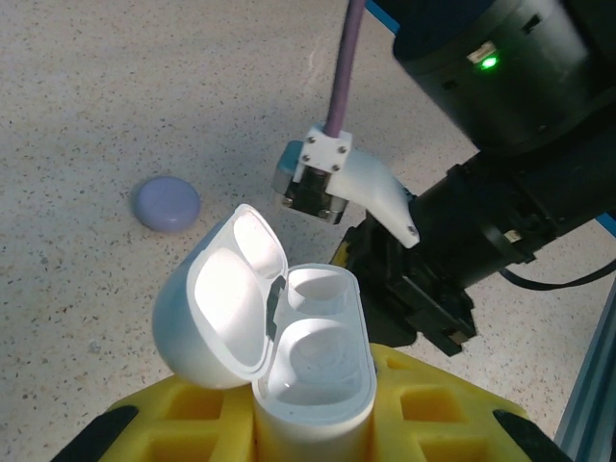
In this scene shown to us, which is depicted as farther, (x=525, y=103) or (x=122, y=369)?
(x=122, y=369)

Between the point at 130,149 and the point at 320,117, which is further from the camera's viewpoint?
the point at 320,117

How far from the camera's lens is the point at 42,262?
25.1cm

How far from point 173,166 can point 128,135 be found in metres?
0.051

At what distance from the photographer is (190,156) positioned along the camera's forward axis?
348mm

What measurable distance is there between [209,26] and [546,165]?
456 millimetres

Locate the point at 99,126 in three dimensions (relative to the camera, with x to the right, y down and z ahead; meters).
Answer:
(-0.185, -0.092, 0.329)

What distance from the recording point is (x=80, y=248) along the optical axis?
10.46 inches

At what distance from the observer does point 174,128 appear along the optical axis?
0.360 meters

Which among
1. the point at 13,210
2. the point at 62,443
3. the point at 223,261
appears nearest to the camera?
the point at 223,261

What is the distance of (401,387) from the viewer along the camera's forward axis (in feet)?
0.223

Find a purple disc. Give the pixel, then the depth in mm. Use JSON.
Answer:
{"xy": [166, 203], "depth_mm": 290}

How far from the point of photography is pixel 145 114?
0.357 metres

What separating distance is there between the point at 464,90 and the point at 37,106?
13.59 inches

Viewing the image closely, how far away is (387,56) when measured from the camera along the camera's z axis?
0.616 m

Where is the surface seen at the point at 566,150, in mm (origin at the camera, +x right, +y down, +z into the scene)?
(108, -33, 154)

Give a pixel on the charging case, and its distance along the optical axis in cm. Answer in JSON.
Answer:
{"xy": [318, 371], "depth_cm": 6.9}

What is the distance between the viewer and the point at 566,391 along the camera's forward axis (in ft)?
1.182

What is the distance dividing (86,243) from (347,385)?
10.41 inches
